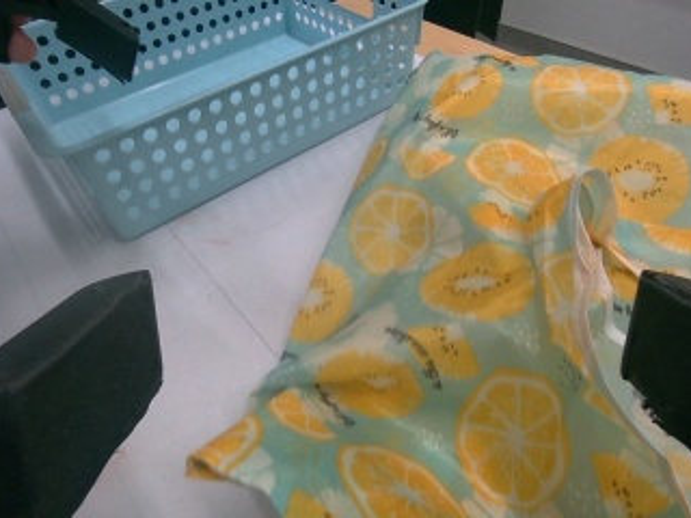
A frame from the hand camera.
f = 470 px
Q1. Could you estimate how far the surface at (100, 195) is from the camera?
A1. The camera is 28.5 centimetres from the surface at (100, 195).

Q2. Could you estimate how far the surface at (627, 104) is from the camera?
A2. The camera is 24.3 centimetres from the surface at (627, 104).

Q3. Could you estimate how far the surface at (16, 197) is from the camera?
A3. The camera is 36.4 centimetres from the surface at (16, 197).

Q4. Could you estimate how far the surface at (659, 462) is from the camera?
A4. The camera is 16.1 centimetres from the surface at (659, 462).

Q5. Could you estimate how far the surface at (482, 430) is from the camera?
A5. The camera is 18.6 centimetres from the surface at (482, 430).

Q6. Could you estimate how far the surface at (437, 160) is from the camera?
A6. The camera is 25.7 centimetres from the surface at (437, 160).

